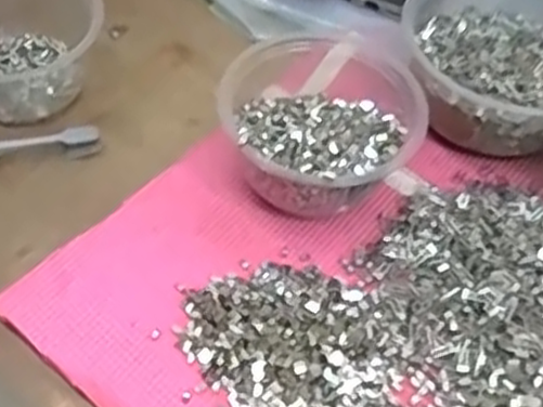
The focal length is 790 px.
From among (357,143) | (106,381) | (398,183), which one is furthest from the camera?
(398,183)

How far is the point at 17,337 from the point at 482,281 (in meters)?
0.256

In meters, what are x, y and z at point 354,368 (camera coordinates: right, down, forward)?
(0.043, 0.085, 0.404)

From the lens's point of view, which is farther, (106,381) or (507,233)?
(507,233)

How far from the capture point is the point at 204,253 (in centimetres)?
45.1

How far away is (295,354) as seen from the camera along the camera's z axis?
403 mm

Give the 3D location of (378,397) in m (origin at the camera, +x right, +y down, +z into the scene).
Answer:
(0.054, 0.099, 0.400)

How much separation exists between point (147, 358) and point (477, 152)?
246 mm

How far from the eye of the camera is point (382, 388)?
1.321 feet

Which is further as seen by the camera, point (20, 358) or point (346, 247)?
point (346, 247)

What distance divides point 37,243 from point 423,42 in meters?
0.271

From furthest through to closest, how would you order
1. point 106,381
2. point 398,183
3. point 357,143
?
point 398,183 → point 357,143 → point 106,381

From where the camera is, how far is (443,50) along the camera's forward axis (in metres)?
0.507

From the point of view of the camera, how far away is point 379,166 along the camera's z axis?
43.0 cm

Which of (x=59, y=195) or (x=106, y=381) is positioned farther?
(x=59, y=195)

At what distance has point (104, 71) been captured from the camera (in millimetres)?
542

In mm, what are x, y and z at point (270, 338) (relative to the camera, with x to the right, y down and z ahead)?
(-1, 70, 405)

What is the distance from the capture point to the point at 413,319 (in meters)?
0.427

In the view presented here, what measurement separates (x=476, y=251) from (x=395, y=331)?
7.0cm

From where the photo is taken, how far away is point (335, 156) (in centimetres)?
43.1

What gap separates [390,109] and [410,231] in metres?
0.074

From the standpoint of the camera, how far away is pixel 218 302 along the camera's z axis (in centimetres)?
42.1

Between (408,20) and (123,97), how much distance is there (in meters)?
0.192
